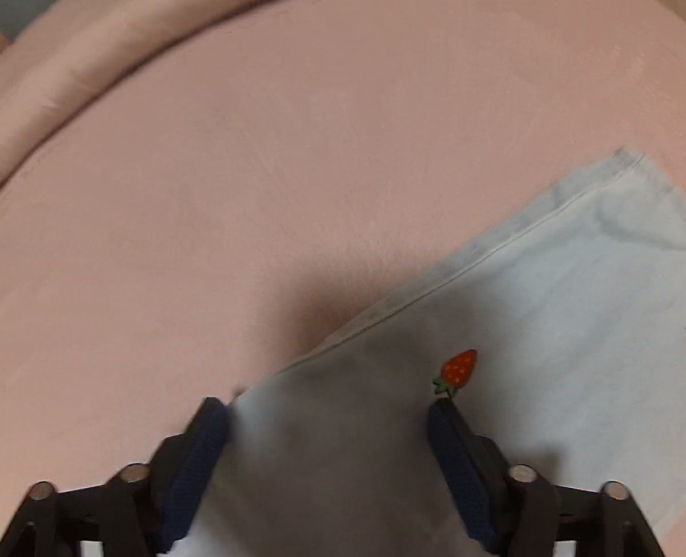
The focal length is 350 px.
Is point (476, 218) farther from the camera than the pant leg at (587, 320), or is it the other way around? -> point (476, 218)
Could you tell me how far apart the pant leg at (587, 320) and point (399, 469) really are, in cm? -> approx. 8 centimetres
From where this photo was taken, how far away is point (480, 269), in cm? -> approx. 12 centimetres
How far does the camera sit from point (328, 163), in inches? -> approx. 6 inches
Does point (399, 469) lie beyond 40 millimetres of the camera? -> yes
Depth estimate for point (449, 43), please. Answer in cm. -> approx. 18 centimetres
